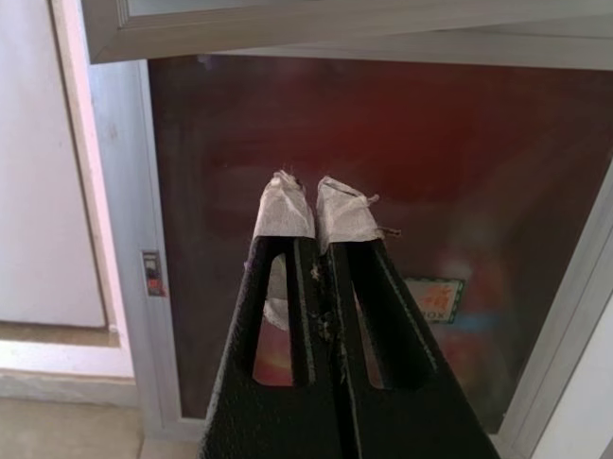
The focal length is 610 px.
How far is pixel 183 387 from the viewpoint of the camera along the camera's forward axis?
100.4 cm

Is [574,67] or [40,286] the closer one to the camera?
[574,67]

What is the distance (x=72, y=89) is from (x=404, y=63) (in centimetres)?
53.2

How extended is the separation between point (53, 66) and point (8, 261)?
0.433 m

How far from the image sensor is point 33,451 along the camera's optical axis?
1213 mm

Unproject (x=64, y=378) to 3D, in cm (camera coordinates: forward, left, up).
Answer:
(128.0, 52.2, -32.2)

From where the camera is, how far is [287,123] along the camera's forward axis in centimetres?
70.8

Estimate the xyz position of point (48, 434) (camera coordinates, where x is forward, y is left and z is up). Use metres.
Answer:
(1.245, 0.543, -0.434)

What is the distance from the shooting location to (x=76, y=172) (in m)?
1.005

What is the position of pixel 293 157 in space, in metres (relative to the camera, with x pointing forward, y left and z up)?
(0.739, 0.016, 0.088)

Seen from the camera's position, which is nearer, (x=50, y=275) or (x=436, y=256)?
(x=436, y=256)

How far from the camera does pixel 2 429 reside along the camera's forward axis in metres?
1.248

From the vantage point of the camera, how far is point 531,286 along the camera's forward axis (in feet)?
2.827

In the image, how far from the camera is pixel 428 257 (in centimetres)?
82.9

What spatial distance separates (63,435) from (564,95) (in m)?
1.134

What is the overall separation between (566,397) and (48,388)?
1019mm

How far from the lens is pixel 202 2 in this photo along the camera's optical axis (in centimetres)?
45.4

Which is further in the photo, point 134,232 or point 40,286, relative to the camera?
point 40,286

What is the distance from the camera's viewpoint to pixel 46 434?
1.245 m

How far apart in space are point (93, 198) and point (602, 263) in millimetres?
795

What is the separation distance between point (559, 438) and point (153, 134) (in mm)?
799
